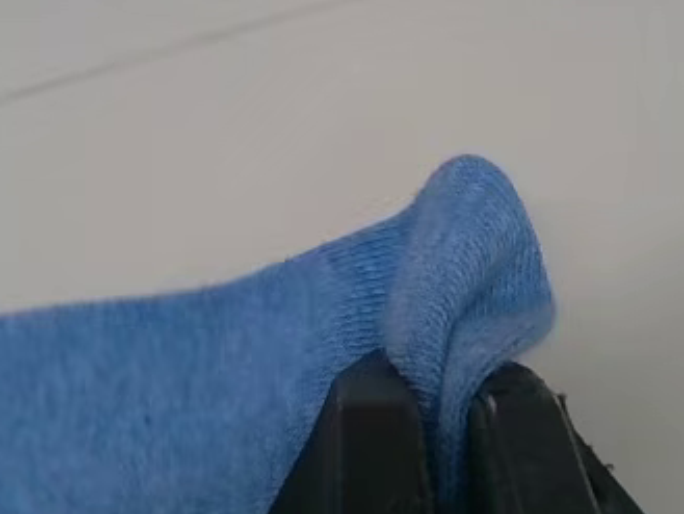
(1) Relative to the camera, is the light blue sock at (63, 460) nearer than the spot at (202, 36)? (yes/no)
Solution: Yes
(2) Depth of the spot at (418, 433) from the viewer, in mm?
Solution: 70 millimetres
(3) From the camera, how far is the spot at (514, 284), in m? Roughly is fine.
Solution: 0.10 metres
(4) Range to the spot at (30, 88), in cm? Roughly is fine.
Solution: 17 centimetres
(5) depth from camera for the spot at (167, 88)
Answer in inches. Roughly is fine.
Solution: 7 inches
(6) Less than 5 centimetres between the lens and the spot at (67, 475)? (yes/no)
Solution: No
